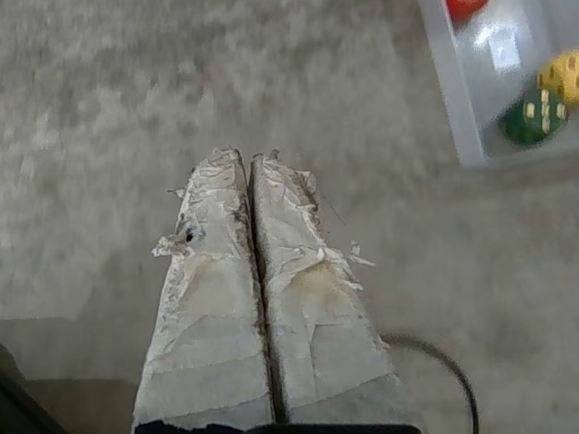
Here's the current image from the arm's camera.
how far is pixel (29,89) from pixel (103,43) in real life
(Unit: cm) Approximately 10.9 centimeters.
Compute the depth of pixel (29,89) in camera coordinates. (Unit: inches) I'd estimate 24.5 inches.
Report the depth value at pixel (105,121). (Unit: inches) Roughly 24.6 inches.
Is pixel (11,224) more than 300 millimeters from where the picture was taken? Yes.
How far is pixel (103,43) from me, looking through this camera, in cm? That's 63.5 centimeters.
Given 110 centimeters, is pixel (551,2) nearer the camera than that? Yes.
